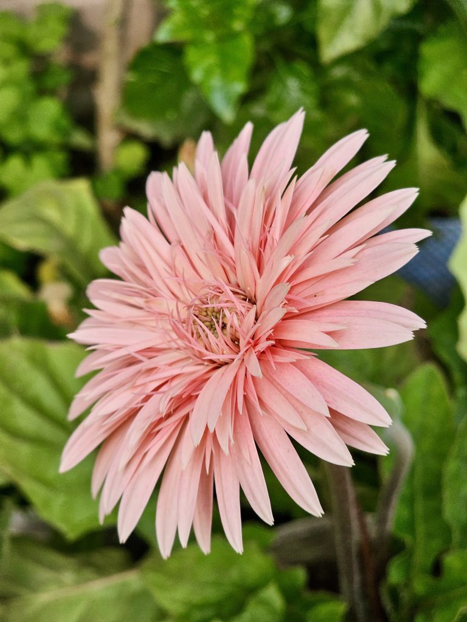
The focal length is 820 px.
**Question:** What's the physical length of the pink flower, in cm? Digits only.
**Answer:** 10.1

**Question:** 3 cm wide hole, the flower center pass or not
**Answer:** yes

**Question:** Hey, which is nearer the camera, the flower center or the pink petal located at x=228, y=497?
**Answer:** pink petal

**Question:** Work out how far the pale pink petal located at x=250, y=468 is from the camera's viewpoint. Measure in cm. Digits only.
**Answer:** 16.6

